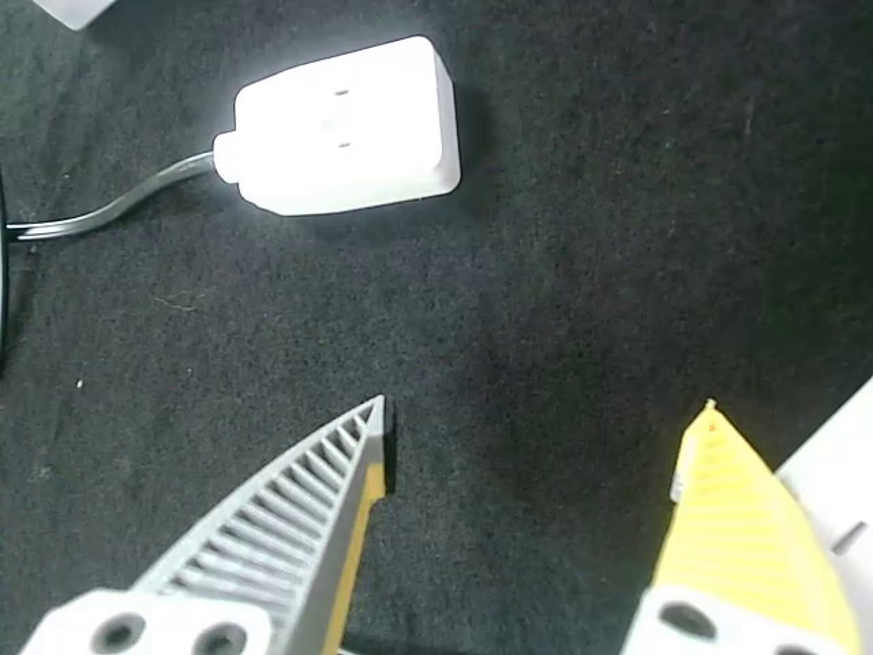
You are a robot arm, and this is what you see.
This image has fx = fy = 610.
The slotted socket — how long is it?
Options: 5.1 centimeters | 8.4 centimeters
Answer: 5.1 centimeters
Give me the range from the camera to the slotted socket.
Options: 11.6 centimeters | 25.0 centimeters
Answer: 11.6 centimeters
